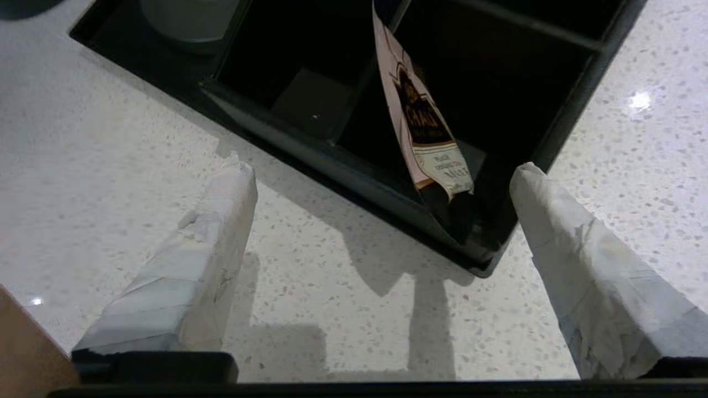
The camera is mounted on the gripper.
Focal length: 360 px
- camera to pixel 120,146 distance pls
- 10.6in
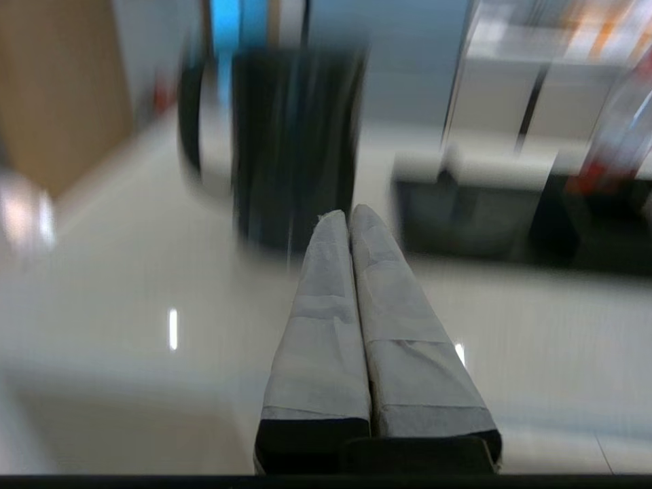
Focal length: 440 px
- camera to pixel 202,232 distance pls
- 21.1in
